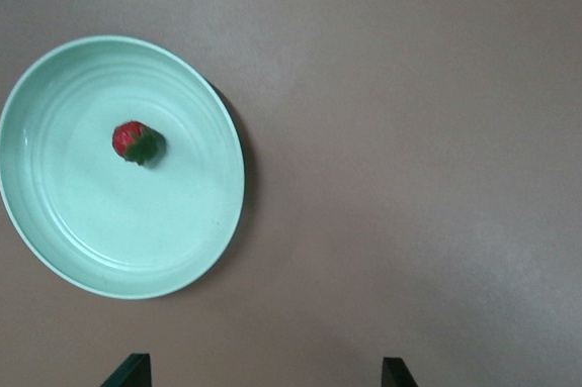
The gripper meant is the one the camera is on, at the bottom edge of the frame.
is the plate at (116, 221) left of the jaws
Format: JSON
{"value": true}

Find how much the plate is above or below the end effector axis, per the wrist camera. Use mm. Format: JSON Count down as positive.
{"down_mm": -55}

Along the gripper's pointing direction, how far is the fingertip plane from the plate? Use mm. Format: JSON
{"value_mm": 167}

